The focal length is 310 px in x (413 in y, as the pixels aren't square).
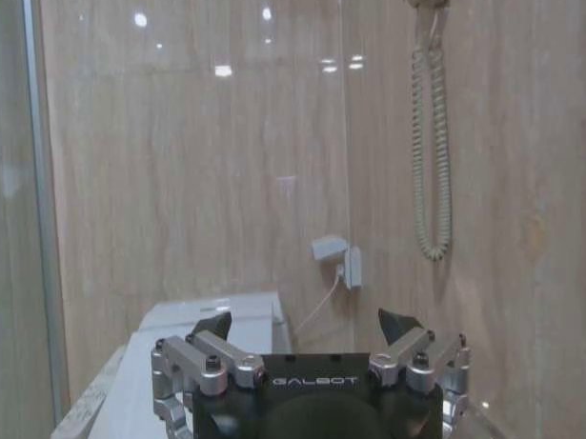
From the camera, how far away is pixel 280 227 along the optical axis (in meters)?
1.024

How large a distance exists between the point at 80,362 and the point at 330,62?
1104mm

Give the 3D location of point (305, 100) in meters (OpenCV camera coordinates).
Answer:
(0.042, -0.295, 1.020)

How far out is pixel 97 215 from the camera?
39.08 inches

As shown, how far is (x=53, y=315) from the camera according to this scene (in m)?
0.980

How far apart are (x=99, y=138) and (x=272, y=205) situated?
58.3 cm

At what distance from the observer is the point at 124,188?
99.6 cm

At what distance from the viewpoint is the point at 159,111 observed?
1.000 m

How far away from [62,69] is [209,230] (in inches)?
23.94

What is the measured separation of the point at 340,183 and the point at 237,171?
34.1 cm

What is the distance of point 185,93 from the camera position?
1002 mm

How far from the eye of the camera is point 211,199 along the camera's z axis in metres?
1.011

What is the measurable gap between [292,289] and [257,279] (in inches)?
4.62

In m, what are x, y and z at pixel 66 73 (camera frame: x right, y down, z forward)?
(-0.728, -0.351, 0.988)

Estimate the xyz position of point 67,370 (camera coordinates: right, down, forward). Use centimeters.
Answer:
(-73.5, 37.1, 98.9)

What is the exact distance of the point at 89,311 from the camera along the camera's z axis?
99.5cm

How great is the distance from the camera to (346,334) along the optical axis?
1.047 metres

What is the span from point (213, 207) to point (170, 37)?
17.09 inches
